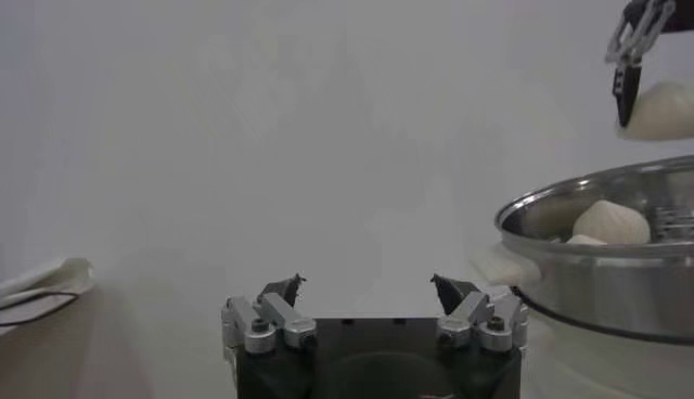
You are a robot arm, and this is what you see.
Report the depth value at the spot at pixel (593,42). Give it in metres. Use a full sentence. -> From the lens, the spot at pixel (593,42) is about 0.616 metres away.
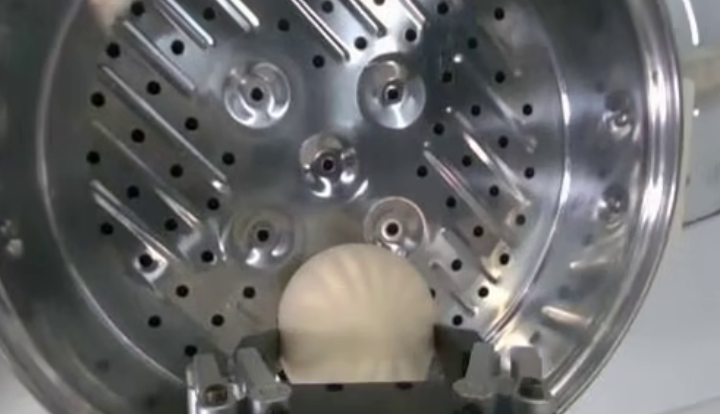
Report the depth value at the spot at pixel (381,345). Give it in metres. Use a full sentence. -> From the lens, the spot at pixel (381,345) is about 0.227 metres away.
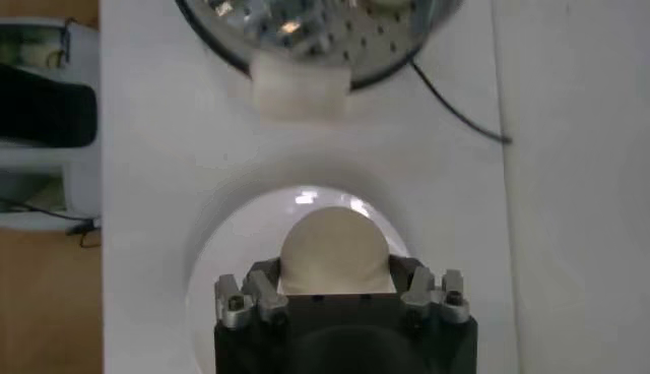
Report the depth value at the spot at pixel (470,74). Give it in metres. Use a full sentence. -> From the lens, the spot at pixel (470,74) is about 0.542 metres away.
